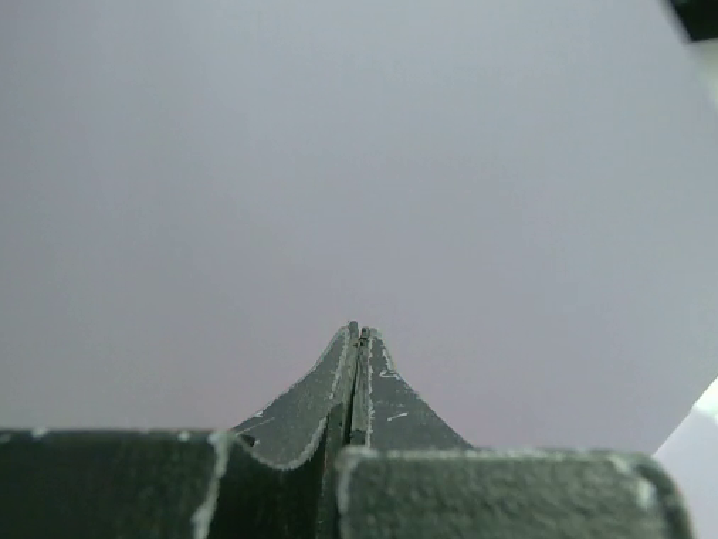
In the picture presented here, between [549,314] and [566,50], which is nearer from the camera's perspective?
[566,50]

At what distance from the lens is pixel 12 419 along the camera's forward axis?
2.162 feet

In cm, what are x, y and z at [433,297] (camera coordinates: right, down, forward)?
(10.3, 3.8, 75.8)

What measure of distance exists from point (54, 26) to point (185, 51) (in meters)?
0.125

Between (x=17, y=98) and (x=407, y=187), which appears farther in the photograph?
(x=407, y=187)

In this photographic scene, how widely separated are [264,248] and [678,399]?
0.756 metres

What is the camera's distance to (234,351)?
712 mm

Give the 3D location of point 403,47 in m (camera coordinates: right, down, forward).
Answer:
(0.053, -0.263, 0.656)

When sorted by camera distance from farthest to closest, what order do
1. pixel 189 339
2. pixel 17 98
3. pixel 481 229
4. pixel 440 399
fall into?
pixel 440 399, pixel 481 229, pixel 189 339, pixel 17 98

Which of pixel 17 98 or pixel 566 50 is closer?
pixel 17 98

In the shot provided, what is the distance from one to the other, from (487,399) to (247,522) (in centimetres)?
82.5

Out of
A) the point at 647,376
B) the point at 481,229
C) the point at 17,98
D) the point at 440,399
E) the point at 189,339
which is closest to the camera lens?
the point at 17,98

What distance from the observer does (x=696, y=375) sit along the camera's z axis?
3.033ft

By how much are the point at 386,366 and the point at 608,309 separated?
818 mm

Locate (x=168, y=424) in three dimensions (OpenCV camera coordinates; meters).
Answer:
(-0.242, 0.198, 0.714)

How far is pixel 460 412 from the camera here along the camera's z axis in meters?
0.821

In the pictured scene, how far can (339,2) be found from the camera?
626 mm

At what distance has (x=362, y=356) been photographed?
118 mm

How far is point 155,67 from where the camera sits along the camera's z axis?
0.601m

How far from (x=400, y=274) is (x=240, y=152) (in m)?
0.255

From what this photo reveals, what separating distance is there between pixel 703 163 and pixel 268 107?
0.640 meters

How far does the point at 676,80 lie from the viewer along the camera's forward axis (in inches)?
29.75

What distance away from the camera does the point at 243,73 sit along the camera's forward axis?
2.042 ft
